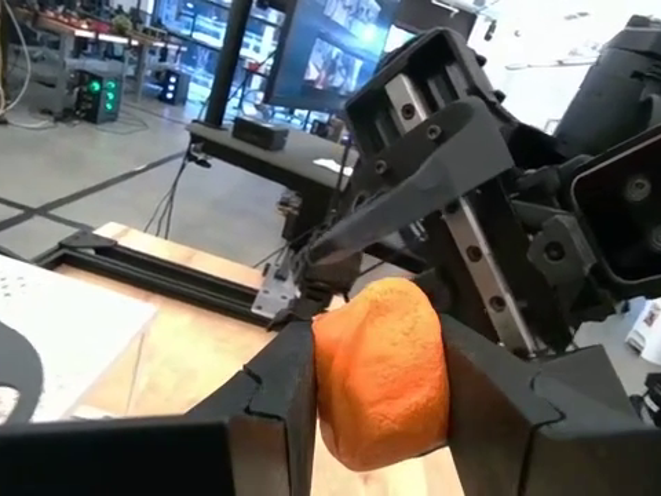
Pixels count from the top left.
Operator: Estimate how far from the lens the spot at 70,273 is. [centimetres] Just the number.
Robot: 62.8
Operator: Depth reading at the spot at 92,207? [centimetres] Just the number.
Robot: 281.7
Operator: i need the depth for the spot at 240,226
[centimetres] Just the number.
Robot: 334.4
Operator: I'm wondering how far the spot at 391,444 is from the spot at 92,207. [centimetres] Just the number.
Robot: 313.5
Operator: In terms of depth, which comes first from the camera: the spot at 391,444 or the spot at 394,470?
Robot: spot at 391,444
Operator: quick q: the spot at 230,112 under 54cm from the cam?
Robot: nope
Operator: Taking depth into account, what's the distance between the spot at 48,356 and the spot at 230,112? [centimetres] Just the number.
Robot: 96.0
